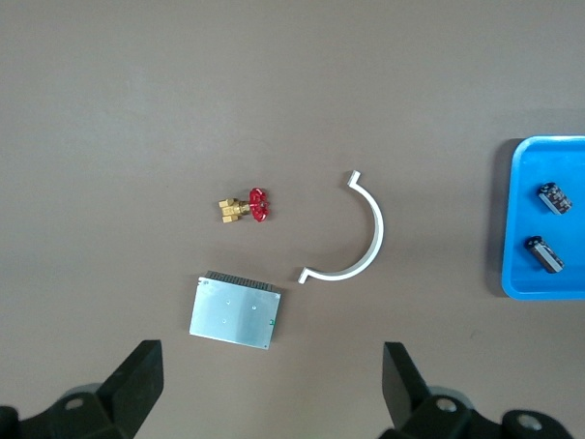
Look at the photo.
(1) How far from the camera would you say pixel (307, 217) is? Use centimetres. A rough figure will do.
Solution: The camera is 61 cm from pixel (307, 217).
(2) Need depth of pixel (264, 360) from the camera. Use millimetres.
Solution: Depth: 647 mm.
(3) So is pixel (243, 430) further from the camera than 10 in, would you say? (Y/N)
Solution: Y
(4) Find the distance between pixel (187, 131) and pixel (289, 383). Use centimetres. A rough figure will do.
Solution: About 46 cm apart.
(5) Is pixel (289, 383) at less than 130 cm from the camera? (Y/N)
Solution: Y
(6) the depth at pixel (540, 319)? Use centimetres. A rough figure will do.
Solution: Close to 64 cm.
